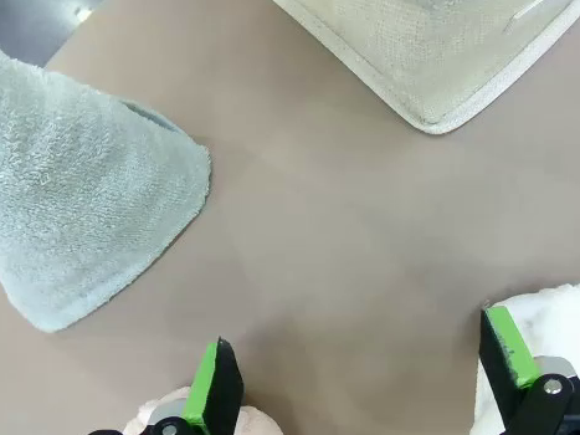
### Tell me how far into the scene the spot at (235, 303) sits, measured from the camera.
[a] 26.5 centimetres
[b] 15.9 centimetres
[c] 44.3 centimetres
[a] 26.5 centimetres

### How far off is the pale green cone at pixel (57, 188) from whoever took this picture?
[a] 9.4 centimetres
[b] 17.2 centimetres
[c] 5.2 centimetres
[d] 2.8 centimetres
[b] 17.2 centimetres

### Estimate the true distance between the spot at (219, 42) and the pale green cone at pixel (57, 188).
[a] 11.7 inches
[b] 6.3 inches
[b] 6.3 inches

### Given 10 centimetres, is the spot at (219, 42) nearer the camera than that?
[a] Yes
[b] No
[b] No

